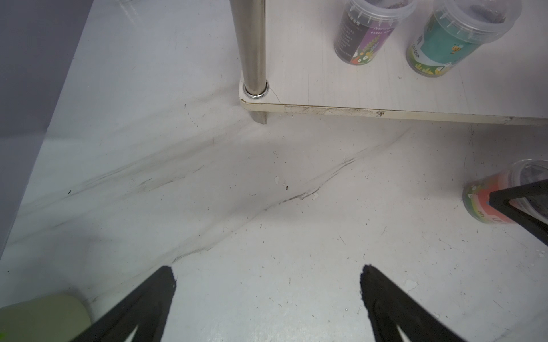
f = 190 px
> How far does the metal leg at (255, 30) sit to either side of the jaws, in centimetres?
Left: 1.1 cm
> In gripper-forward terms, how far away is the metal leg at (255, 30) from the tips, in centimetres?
11.7 cm
